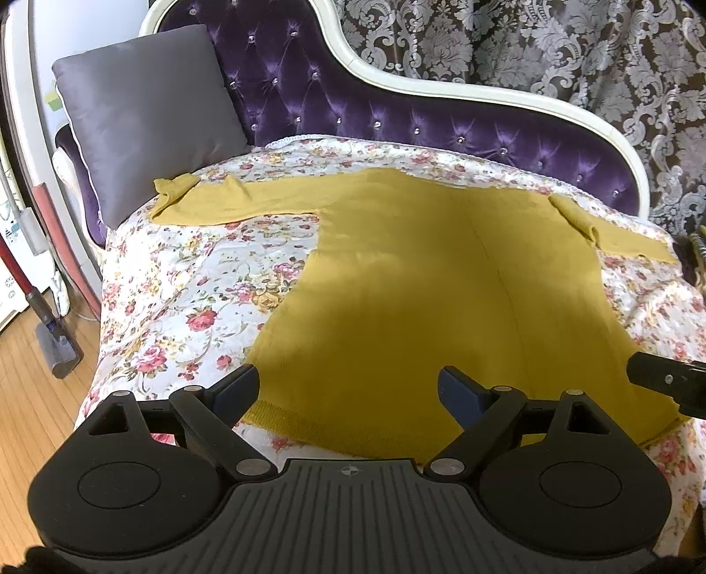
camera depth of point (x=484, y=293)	0.321m
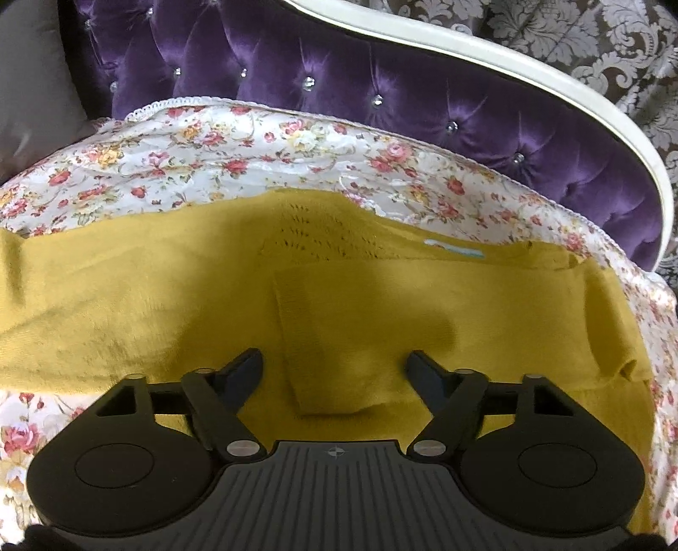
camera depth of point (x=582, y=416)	0.062m
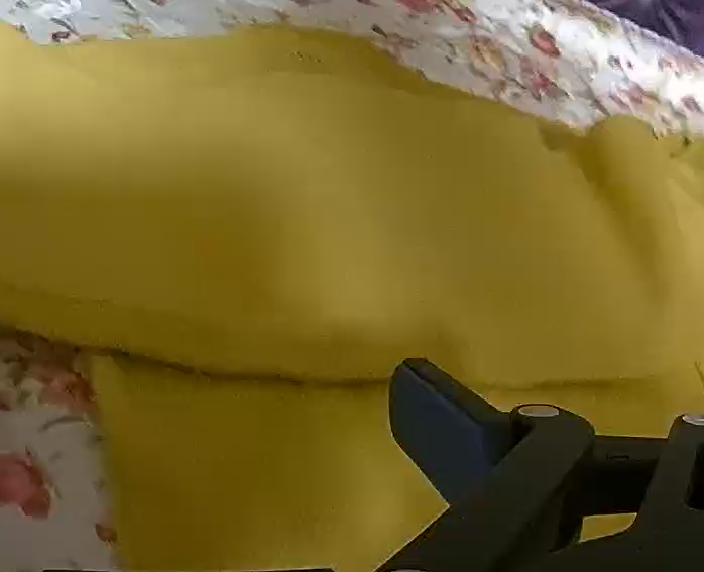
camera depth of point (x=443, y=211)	0.246m
